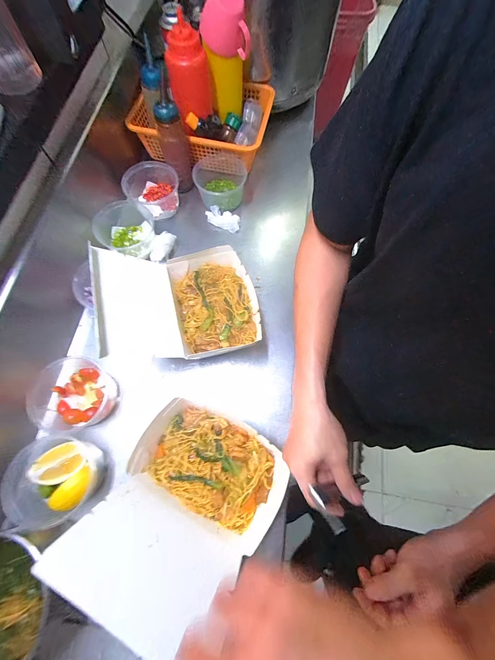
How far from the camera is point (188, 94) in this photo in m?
0.559

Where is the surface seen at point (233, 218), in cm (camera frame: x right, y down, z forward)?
(-3.2, -25.1, 59.1)

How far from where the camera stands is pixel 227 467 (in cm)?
39.8

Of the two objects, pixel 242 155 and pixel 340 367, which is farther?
pixel 242 155

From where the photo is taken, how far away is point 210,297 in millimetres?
485

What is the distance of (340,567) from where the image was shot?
0.527 meters

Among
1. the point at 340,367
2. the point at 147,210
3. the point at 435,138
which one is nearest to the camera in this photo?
the point at 435,138

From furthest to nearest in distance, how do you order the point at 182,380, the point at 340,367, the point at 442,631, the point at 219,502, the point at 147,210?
the point at 147,210
the point at 182,380
the point at 340,367
the point at 219,502
the point at 442,631

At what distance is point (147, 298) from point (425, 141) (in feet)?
1.453

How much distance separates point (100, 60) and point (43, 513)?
740 mm

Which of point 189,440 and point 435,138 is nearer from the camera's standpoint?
point 435,138

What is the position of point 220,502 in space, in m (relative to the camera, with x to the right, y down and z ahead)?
(-0.038, 0.250, 0.381)

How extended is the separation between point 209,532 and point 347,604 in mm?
282

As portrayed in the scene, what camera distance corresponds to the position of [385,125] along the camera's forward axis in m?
0.245

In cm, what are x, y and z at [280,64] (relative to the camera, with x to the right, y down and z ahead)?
(8.0, -63.3, 62.7)

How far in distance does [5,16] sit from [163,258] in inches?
14.44

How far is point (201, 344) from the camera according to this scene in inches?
18.05

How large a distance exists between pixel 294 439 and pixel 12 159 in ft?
1.662

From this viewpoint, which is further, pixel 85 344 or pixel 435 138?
pixel 85 344

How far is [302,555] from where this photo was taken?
22.03 inches

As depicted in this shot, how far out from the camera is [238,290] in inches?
19.26

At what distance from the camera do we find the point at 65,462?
394 mm

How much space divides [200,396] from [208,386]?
25mm
